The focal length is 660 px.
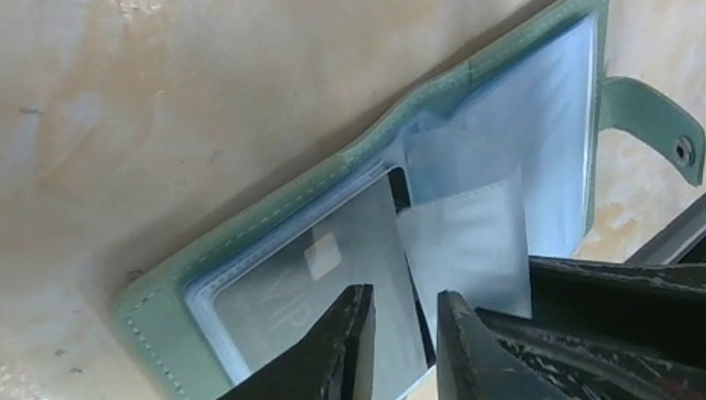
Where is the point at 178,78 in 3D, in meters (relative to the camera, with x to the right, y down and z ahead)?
(-0.031, -0.022, 0.122)

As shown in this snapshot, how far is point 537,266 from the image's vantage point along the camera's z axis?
0.580ft

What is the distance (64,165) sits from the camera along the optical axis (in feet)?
0.379

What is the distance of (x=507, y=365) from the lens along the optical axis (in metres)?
0.096

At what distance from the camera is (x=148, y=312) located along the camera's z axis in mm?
132

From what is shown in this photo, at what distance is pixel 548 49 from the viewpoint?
0.574ft

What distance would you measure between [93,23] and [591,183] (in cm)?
17.6

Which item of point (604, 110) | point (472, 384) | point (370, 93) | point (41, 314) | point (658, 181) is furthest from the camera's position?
point (658, 181)

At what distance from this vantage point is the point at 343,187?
0.492ft

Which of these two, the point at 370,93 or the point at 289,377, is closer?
the point at 289,377

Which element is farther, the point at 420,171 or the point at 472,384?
the point at 420,171

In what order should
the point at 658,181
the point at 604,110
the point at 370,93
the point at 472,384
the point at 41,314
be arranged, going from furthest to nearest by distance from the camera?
the point at 658,181, the point at 604,110, the point at 370,93, the point at 41,314, the point at 472,384

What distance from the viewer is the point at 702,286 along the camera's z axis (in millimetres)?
154

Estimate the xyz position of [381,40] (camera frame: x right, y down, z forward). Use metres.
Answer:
(0.007, -0.036, 0.149)

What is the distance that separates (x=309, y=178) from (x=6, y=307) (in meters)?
0.064

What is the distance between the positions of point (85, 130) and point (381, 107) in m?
0.068

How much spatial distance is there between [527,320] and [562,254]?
2.80 inches

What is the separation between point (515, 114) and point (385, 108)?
1.62 inches

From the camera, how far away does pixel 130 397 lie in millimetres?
147

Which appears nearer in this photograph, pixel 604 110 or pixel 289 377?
pixel 289 377

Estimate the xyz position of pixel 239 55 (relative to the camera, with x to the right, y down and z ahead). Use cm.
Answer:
(-2.1, -2.7, 12.8)

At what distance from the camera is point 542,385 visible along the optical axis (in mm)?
88

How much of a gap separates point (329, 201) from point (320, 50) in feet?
0.108
